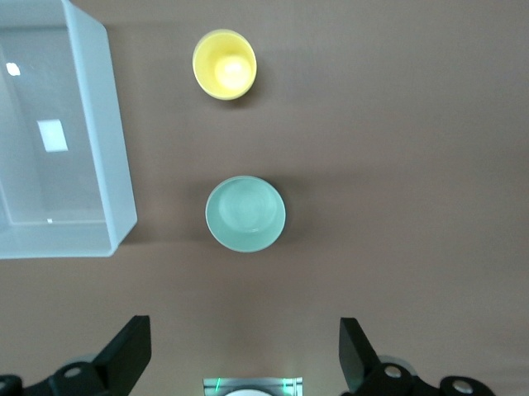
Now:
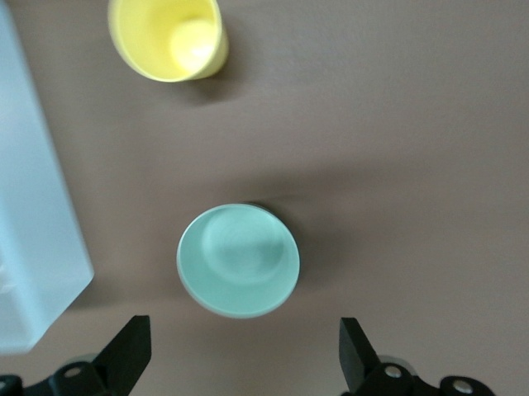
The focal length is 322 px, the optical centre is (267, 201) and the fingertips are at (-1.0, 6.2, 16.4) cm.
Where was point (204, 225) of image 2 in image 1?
[223, 189]
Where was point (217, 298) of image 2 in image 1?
[225, 239]
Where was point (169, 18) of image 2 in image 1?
[220, 52]
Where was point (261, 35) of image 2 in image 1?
[275, 71]
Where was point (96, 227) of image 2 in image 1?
[144, 185]
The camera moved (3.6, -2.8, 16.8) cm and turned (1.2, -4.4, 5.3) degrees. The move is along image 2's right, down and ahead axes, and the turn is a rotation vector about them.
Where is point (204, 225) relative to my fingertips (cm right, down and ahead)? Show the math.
Same point in image 1: (223, 189)
Lens distortion: small
Without the rotation = (223, 189) rotated by (-1.2, 4.4, -5.3) degrees = (247, 199)
Shift in x = 247 - 204 = 43 px
Pixels from centre = 247 - 267 = -20 px
Depth = (focal length · move right - pixels from centre · move ahead) / shift = (322 · 3.6 - (-20) · 16.8) / 43 = (1159.2 - (-336)) / 43 = 1495.2 / 43 = 34.8 cm
Right of the camera = (x - centre x) · depth / focal length = (204 - 267) · 34.8 / 322 = -6.8 cm
Down from the camera = (y - centre y) · depth / focal length = (225 - 201) · 34.8 / 322 = 2.6 cm
Offset = (right, down, depth) - fingertips = (-6.8, 2.6, 34.8) - (-1.0, 6.2, 16.4) = (-5.8, -3.6, 18.4) cm
Would the fingertips close on that exact spot? no
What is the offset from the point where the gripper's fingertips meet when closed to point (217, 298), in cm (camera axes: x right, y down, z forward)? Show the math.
Same point in image 1: (225, 239)
Lens distortion: small
Without the rotation = (225, 239) rotated by (-1.2, 4.4, -5.3) degrees = (254, 248)
Shift in y = 248 - 298 = -50 px
Pixels from centre = 248 - 201 = 47 px
Depth = (focal length · move down - pixels from centre · move ahead) / shift = (322 · (-2.8) - 47 · 16.8) / (-50) = (-901.6 - 789.6) / (-50) = -1691.2 / (-50) = 33.8 cm
Right of the camera = (x - centre x) · depth / focal length = (217 - 267) · 33.8 / 322 = -5.2 cm
Down from the camera = (y - centre y) · depth / focal length = (298 - 201) · 33.8 / 322 = 10.2 cm
Offset = (right, down, depth) - fingertips = (-5.2, 10.2, 33.8) - (-1.0, 6.2, 16.4) = (-4.2, 4.0, 17.4) cm
Would the fingertips close on that exact spot? no
